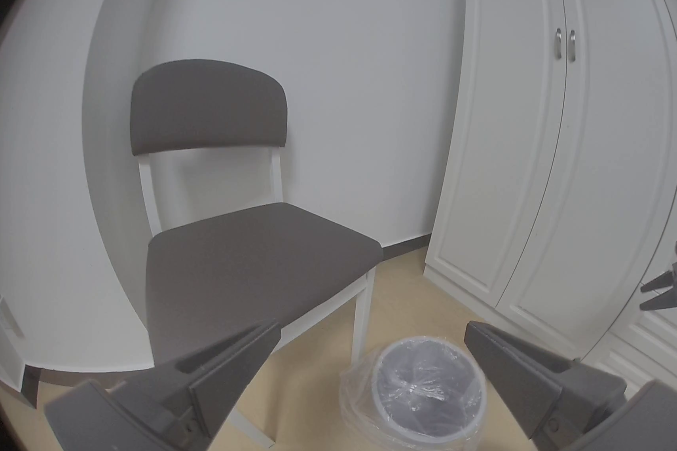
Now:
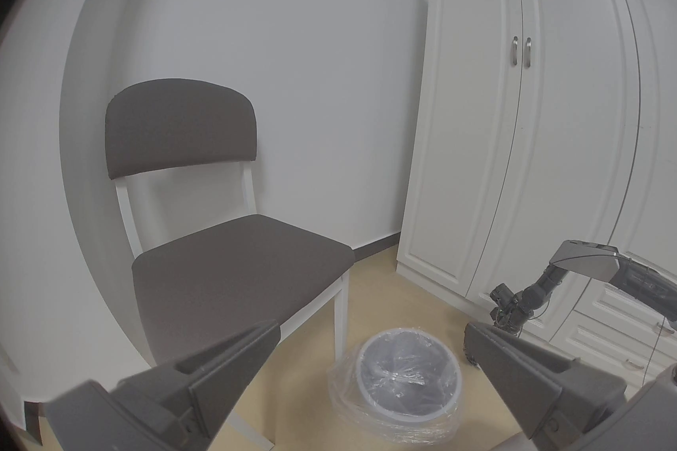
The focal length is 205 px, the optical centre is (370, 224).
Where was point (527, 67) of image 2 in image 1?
[572, 61]
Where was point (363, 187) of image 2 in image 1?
[395, 183]
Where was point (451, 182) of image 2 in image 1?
[490, 183]
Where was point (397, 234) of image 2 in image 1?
[427, 235]
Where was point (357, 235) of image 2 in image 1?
[388, 233]
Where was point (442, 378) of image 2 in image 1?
[465, 396]
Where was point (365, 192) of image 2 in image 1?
[397, 189]
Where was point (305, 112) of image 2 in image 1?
[338, 101]
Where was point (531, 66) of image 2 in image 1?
[576, 60]
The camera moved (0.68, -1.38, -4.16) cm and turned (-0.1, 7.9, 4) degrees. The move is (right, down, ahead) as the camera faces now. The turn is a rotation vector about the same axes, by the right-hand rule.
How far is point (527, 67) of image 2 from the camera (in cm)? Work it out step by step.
Match in image 1: (572, 61)
Lens distortion: too large to triangulate
Depth by eye ≈ 45.5 cm
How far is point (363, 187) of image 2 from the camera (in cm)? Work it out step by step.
Match in image 1: (395, 183)
Lens distortion: small
Without the rotation = (395, 183) rotated by (0.1, -7.9, -4) degrees = (364, 182)
Parallax in y = 182 − 187 = -5 px, too small to triangulate
Depth by eye ≈ 103.0 cm
